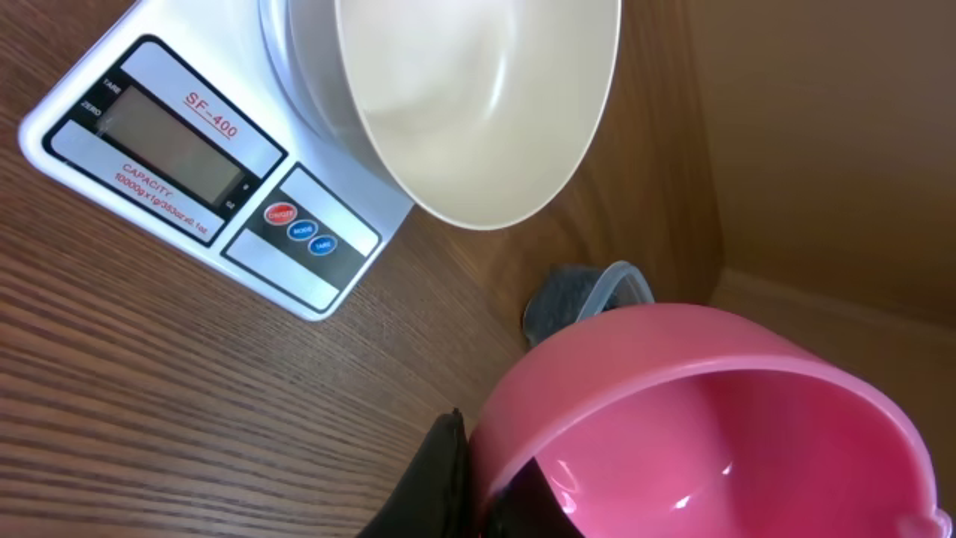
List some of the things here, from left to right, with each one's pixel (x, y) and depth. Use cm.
1. white kitchen scale: [193, 123]; 19.2 cm
2. white bowl: [481, 111]; 27.2 cm

